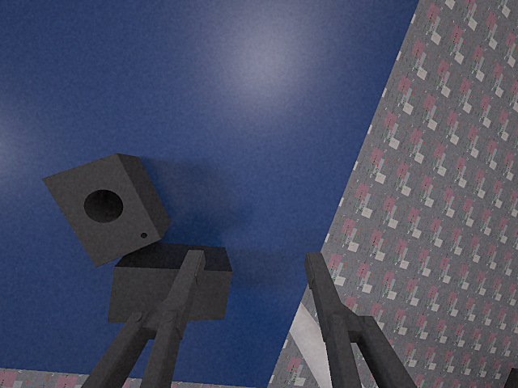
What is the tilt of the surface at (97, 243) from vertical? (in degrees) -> 90
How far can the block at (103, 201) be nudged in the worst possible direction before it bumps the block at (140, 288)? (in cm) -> 0.4
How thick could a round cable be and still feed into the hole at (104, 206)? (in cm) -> 2.2
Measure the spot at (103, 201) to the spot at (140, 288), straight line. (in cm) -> 7.2
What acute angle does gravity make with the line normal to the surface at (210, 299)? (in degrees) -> 0
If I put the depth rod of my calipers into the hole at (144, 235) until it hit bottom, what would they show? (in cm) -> 0.5
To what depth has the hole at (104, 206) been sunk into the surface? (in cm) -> 3.6
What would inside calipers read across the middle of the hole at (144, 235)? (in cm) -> 0.4
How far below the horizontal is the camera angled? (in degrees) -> 73
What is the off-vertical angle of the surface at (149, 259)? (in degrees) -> 0
